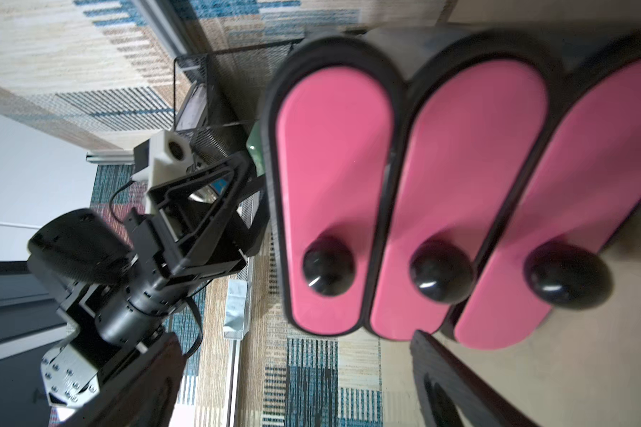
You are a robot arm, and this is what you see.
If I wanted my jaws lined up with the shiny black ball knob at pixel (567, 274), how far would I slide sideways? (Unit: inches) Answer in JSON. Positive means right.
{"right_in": 5.0}
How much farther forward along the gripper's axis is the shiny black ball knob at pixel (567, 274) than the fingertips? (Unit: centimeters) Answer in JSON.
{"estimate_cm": 2.6}
